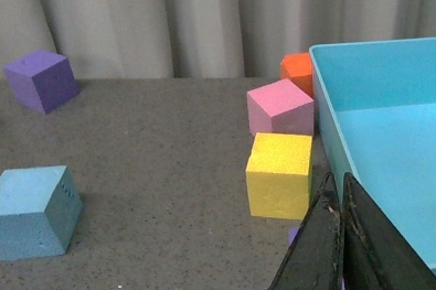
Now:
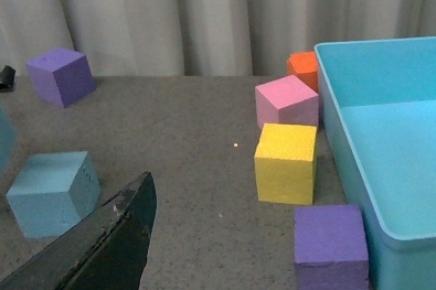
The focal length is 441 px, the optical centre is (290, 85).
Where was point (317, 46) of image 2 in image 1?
[312, 48]
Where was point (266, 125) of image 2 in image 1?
[259, 134]
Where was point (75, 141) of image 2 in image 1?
[56, 151]
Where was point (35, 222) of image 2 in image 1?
[10, 244]
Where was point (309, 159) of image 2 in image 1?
[304, 172]
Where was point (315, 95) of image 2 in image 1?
[310, 100]
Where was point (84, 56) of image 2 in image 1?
[66, 59]
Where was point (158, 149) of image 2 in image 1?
[144, 159]
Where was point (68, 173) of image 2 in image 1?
[45, 191]
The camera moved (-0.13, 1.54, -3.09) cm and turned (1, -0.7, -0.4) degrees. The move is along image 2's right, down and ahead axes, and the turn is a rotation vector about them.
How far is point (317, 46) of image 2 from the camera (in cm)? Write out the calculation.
Match in image 1: (312, 48)
Lens distortion: small
Corrected for the turn = (312, 48) rotated by (-1, 0.7, 0.4) degrees = (318, 56)
Shift in y = 56 - 46 = 10 px
Pixels from centre = 56 - 85 = -29 px
Depth = (focal length * move down - pixels from centre * move ahead) / shift = (441 * 1.54 - (-29) * (-3.09)) / 10 = (679.14 - 89.61) / 10 = 589.53 / 10 = 59.0 cm
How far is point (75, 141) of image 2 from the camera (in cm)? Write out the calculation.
Match in image 1: (56, 151)
Lens distortion: small
Corrected for the turn = (56, 151) rotated by (-1, 0.7, 0.4) degrees = (62, 157)
Shift in y = 157 - 141 = 16 px
Pixels from centre = 157 - 85 = 72 px
Depth = (focal length * move down - pixels from centre * move ahead) / shift = (441 * 1.54 - 72 * (-3.09)) / 16 = (679.14 - (-222.48)) / 16 = 901.62 / 16 = 56.4 cm
